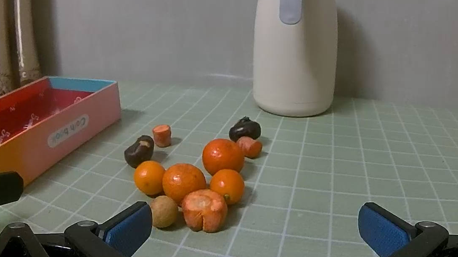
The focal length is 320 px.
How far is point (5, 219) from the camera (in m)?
0.224
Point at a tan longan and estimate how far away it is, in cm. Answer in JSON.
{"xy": [164, 211], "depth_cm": 23.4}
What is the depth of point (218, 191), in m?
0.262
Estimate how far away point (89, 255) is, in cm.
6.9
